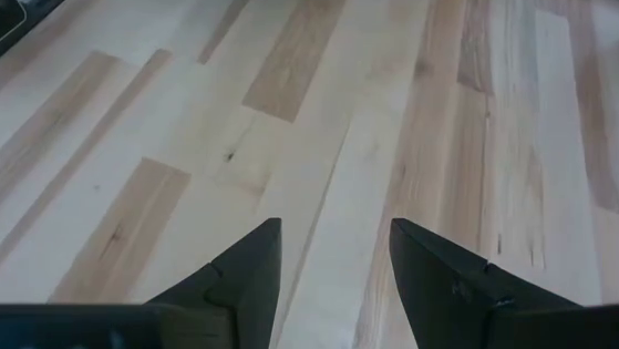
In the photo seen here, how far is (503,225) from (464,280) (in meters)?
0.250

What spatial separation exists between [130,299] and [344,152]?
0.594 feet

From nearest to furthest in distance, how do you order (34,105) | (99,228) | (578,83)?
(99,228), (34,105), (578,83)

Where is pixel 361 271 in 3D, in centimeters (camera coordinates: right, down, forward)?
(3.5, 6.6, 24.5)

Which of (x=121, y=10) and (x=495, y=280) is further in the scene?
(x=121, y=10)

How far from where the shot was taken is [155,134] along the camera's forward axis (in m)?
0.265

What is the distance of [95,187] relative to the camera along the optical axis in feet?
0.780

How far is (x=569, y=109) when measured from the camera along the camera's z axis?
36.6cm

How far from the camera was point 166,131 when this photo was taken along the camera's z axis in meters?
0.268

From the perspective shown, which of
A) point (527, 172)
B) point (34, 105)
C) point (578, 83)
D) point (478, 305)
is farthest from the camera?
point (578, 83)

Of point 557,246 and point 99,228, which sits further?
point 557,246

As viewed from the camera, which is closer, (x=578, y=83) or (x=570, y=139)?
(x=570, y=139)

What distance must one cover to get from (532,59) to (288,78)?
0.277 meters

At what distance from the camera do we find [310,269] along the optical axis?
23.9 cm

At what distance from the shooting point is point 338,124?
0.301 metres

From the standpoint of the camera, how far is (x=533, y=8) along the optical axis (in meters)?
0.446

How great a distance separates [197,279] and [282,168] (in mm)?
206

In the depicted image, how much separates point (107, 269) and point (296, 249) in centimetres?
11.7

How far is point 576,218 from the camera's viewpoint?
0.301 m

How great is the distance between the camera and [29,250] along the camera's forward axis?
212 millimetres

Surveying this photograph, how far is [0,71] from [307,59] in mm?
243

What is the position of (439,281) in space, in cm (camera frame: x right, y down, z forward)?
(2.7, 2.3, 7.7)

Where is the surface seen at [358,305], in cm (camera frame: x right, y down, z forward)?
(3.1, 8.5, 23.4)
